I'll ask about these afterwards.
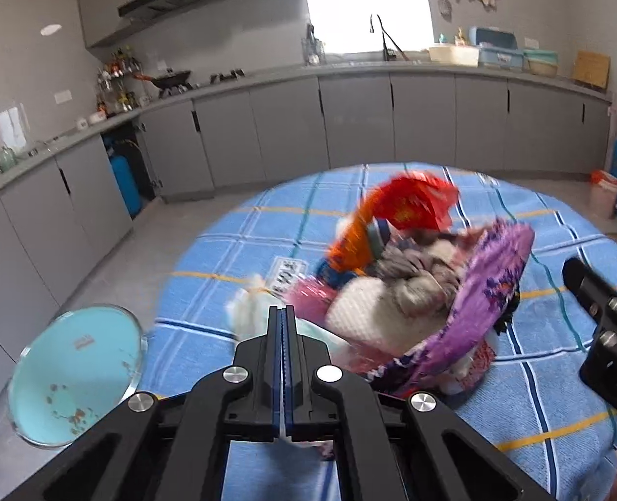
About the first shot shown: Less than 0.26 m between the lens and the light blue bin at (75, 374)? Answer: no
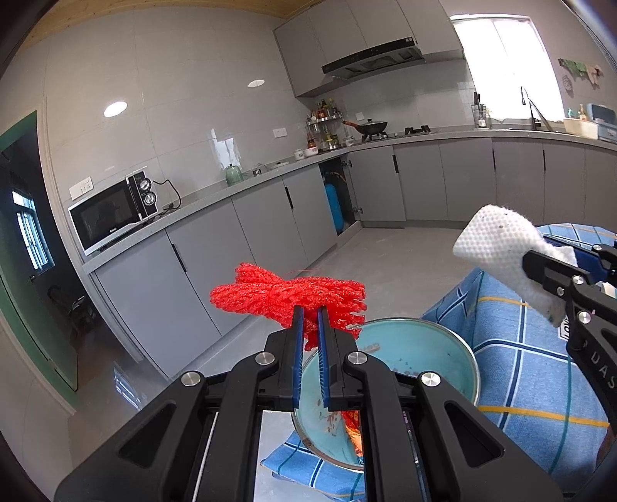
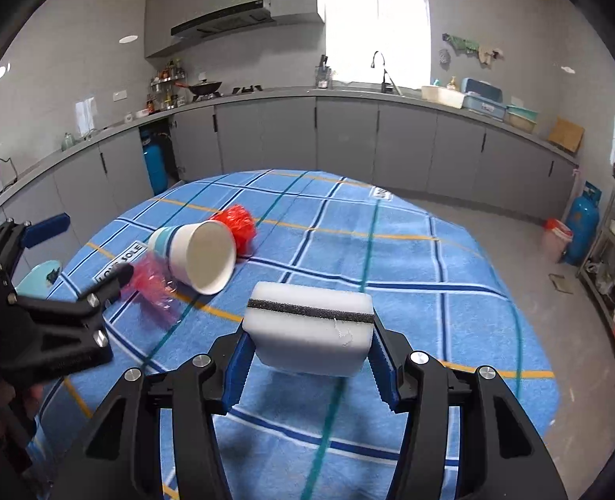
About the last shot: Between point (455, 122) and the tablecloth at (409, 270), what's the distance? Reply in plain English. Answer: 1.69 m or so.
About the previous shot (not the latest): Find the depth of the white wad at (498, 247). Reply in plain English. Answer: 0.12 m from the camera.
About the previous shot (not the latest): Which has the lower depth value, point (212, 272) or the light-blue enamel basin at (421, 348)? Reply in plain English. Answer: Going with the light-blue enamel basin at (421, 348).
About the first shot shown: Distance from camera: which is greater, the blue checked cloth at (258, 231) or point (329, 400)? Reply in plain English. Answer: It's the blue checked cloth at (258, 231).
